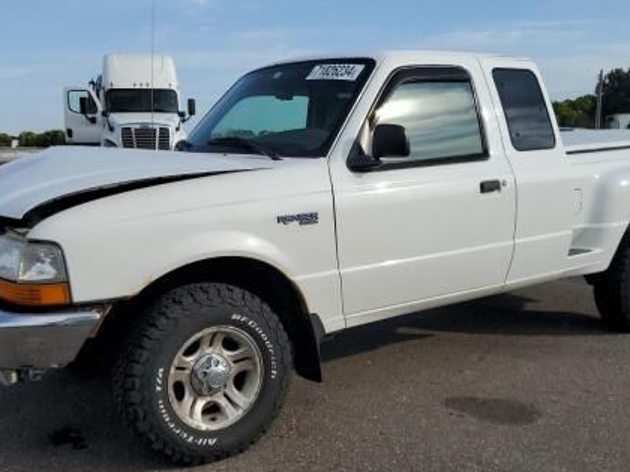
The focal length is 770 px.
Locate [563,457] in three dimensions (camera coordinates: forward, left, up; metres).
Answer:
(3.54, -1.16, -1.04)

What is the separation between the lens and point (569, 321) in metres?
5.90

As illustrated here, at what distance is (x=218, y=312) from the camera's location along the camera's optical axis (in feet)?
11.3

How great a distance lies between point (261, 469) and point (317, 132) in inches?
69.1

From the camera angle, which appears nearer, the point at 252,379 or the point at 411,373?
the point at 252,379

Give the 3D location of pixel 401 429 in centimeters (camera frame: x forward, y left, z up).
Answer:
(390, -44, -99)

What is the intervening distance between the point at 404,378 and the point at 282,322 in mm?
1083

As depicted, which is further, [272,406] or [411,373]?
[411,373]

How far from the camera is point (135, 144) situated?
62.8 ft

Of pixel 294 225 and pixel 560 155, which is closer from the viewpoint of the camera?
pixel 294 225

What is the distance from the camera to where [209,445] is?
3.47 m

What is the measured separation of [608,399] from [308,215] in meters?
2.05

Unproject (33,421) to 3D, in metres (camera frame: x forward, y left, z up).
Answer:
(4.04, 1.49, -0.99)

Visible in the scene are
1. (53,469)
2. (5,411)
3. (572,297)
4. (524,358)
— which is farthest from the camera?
(572,297)

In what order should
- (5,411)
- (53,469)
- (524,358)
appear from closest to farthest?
(53,469)
(5,411)
(524,358)

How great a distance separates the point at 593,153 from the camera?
526 centimetres

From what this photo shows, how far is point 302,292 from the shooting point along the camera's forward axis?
377 cm

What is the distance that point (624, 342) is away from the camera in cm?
535

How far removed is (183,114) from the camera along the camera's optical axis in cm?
2090

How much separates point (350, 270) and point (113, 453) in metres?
1.46

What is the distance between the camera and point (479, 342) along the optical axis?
5391mm

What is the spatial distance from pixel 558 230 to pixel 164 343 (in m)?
2.73

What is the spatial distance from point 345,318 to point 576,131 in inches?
146
